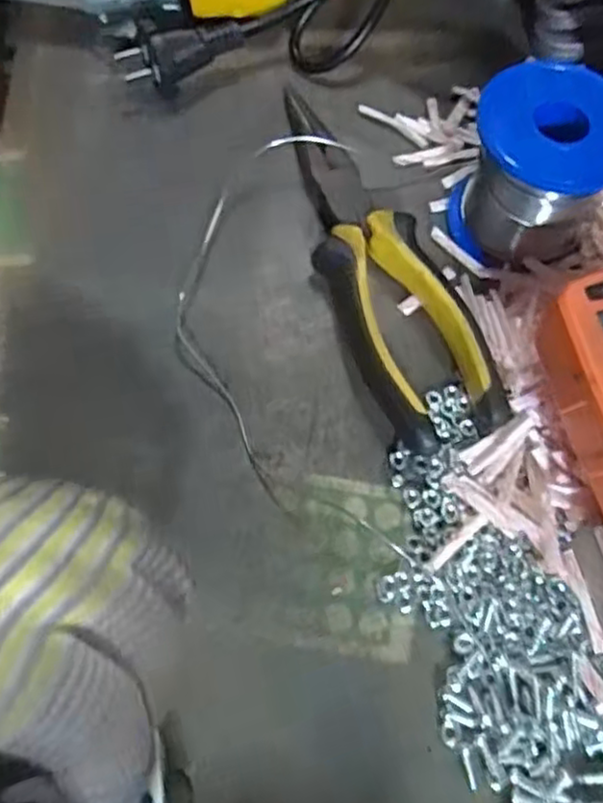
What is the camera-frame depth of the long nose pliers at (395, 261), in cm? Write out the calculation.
Edges: (323, 123), (481, 437)
Real span across the line of sight ≈ 14.3 cm
Apparent span = sqrt((481 - 323)^2 + (437 - 123)^2) = 352 px
Focal length ≈ 700 px
Depth = focal length * real span / apparent span = 700 * 14.3 / 352 = 28.4 cm
